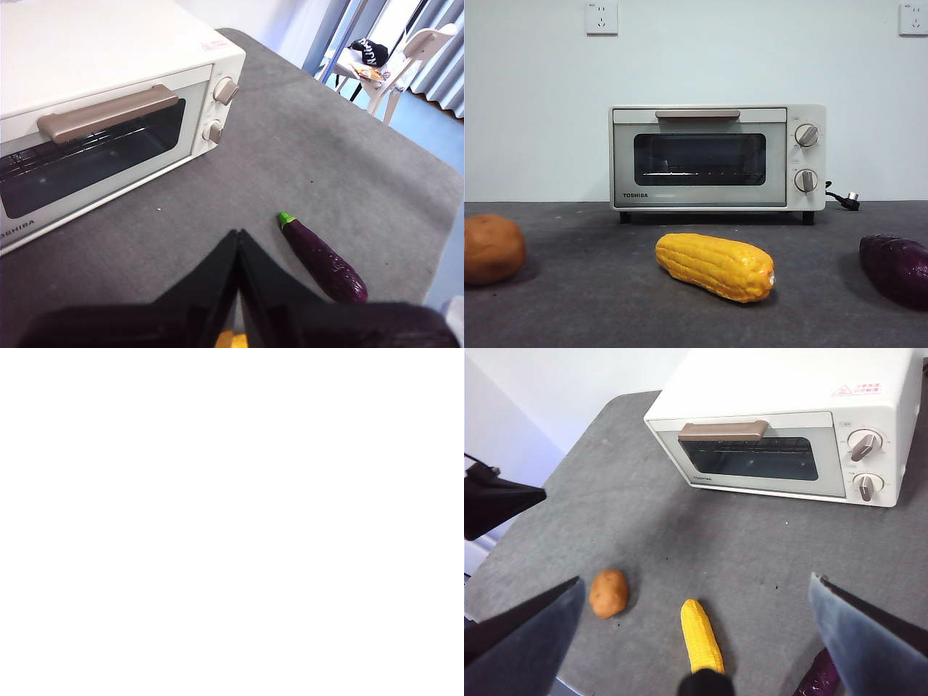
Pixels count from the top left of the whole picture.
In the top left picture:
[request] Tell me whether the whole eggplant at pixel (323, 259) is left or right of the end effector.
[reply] right
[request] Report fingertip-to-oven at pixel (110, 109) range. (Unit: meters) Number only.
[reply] 0.239
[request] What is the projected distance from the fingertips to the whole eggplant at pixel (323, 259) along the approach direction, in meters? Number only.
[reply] 0.283
